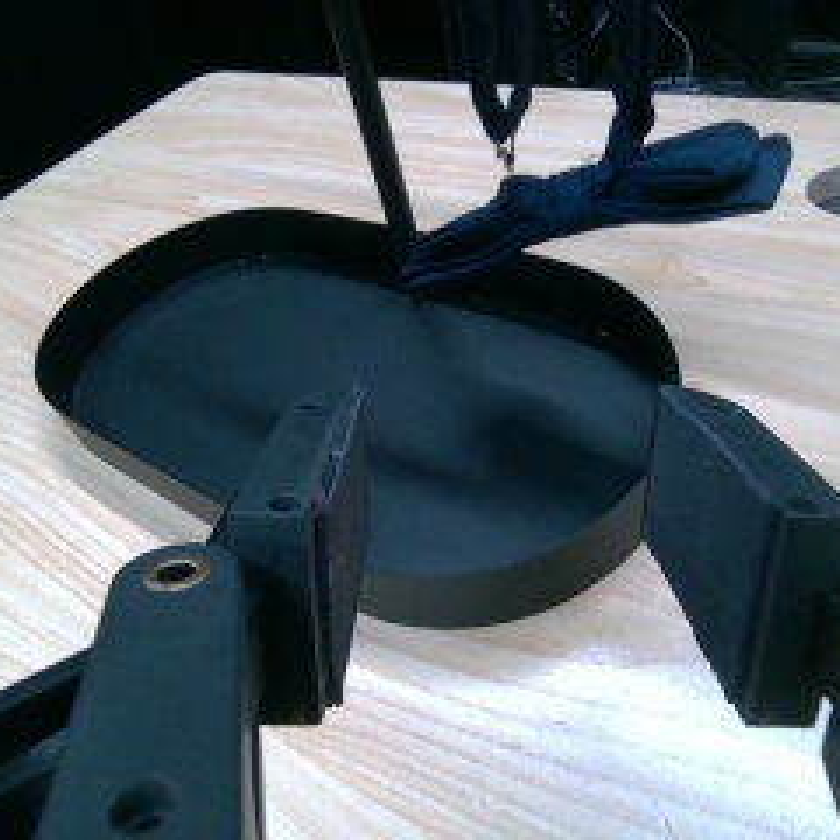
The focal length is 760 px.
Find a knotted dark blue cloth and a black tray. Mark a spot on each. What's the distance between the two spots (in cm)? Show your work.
Knotted dark blue cloth: at (701, 176), depth: about 19.1 cm
Black tray: at (253, 313), depth: about 37.6 cm
Difference across the image: about 16.0 cm
Depth difference = 37.6 - 19.1 = 18.5 cm
Distance = sqrt(difference across the image^2 + depth difference^2) = sqrt(16.0^2 + 18.5^2) = 24.5 cm
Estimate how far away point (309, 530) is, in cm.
7.4
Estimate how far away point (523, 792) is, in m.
0.20
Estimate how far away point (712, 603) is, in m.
0.09
